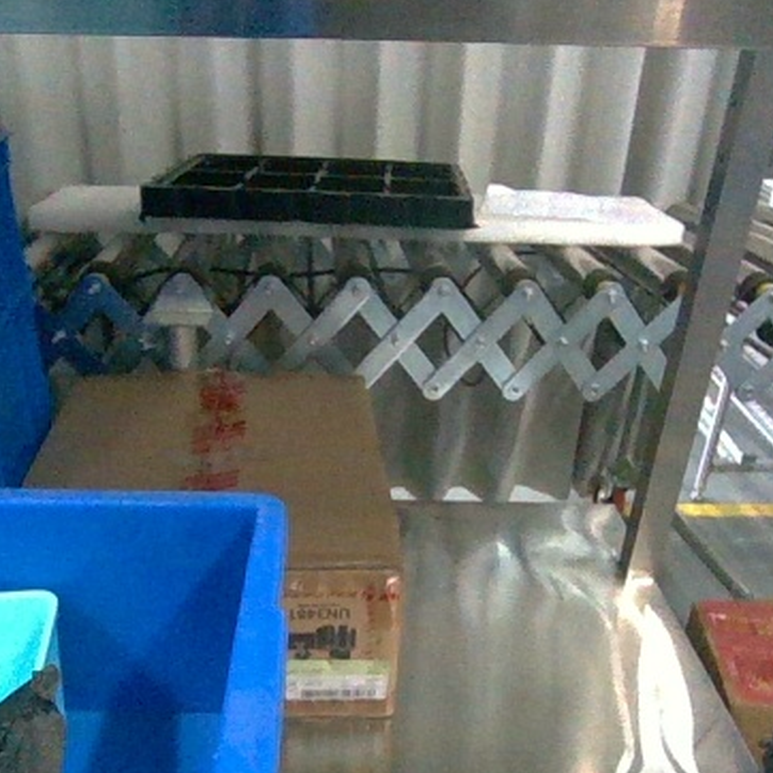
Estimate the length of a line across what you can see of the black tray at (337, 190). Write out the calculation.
True span ≈ 48.2 cm
Endpoints: (144, 183), (468, 196)
Span in the image = √((468 - 144)² + (196 - 183)²) = 324 px
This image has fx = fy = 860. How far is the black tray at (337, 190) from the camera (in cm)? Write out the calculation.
Distance = focal length × true span / span in the image = 860 × 48.2 / 324 = 127.9 cm
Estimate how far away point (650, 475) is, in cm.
101.3
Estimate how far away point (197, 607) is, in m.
0.561
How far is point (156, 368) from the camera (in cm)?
117.3
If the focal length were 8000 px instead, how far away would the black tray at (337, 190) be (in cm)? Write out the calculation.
Distance = focal length × true span / span in the image = 8000 × 48.2 / 324 = 1190.1 cm
